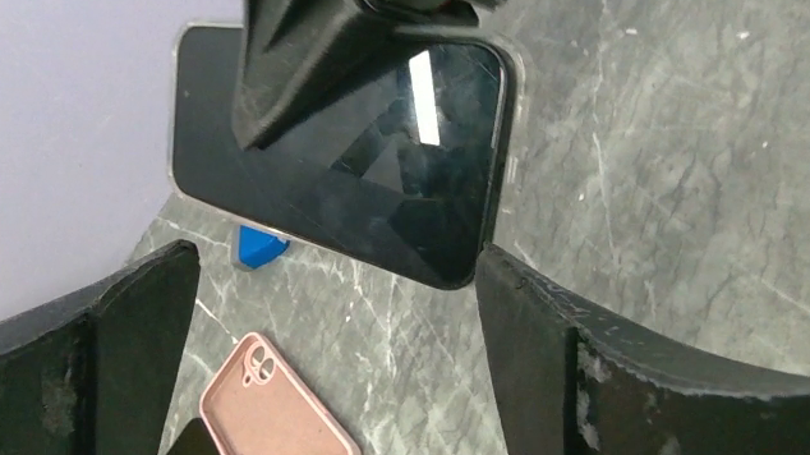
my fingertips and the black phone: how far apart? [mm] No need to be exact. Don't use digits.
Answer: thirty-three millimetres
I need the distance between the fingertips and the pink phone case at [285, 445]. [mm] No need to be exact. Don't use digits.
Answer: two hundred seventy-two millimetres
